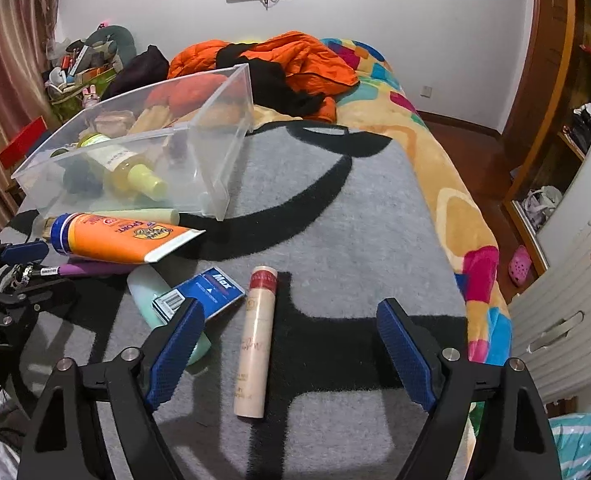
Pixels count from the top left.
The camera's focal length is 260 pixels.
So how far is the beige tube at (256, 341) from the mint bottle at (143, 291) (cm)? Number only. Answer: 7.4
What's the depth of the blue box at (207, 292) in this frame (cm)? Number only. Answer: 13.4
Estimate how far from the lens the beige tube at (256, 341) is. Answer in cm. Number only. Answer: 11.8
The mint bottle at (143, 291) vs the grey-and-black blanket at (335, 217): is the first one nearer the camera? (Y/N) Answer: Y.
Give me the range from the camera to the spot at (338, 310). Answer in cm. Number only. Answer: 13.9
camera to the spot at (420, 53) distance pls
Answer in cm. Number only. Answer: 129.2
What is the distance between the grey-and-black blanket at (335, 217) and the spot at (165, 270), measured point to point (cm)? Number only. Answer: 12.2
